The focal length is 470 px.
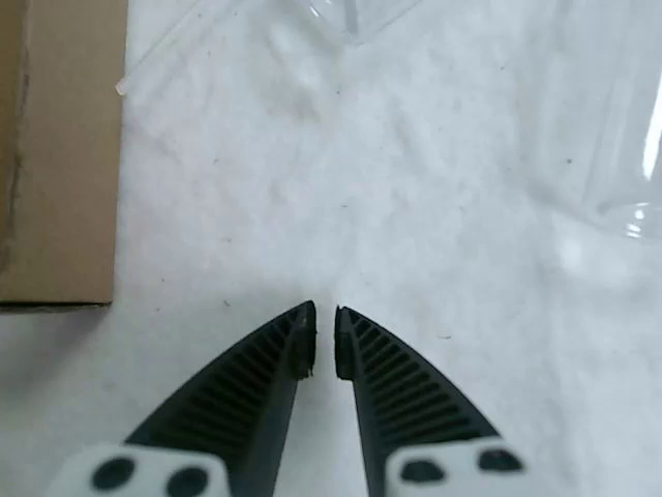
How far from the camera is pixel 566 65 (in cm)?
15.2

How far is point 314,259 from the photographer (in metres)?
0.144

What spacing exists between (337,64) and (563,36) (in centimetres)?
7.4

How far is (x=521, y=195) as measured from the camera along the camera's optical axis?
14.7 centimetres

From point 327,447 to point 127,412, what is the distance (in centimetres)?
6.0

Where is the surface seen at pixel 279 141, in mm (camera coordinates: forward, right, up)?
(148, -19, 34)

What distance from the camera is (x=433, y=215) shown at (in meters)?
0.146

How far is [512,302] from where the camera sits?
144mm

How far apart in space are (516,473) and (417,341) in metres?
0.071

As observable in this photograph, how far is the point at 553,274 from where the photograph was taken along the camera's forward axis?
14.5 centimetres

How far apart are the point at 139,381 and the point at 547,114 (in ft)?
0.497

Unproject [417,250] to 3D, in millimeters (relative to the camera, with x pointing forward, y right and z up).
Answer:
(145, 24, 0)

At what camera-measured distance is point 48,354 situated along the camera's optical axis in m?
0.140

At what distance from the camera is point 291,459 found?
0.457 feet

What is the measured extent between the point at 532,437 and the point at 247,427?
0.309 feet

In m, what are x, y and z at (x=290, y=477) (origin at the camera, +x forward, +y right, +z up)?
(0.139, -0.015, -0.068)

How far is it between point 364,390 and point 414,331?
0.048m

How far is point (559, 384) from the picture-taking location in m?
0.142
